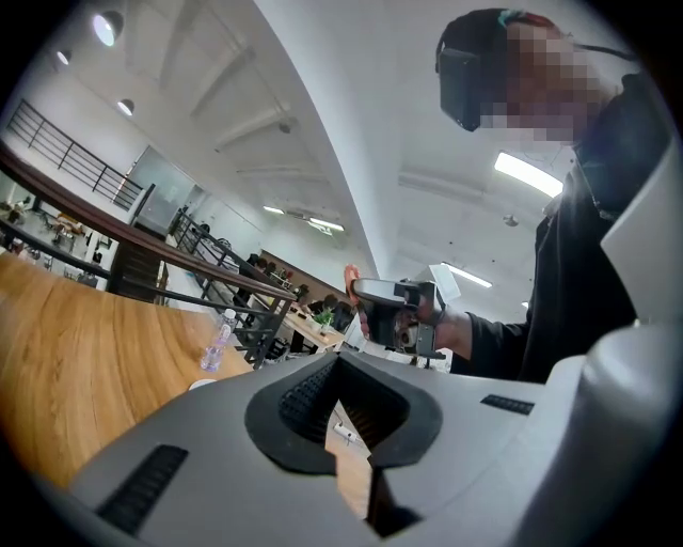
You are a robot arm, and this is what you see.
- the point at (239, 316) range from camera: 67.0 inches
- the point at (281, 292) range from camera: 52.5 inches
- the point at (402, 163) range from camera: 83.1 inches
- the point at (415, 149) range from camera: 70.3 inches
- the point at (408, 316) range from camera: 8.8 inches
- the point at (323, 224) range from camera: 162.4 inches
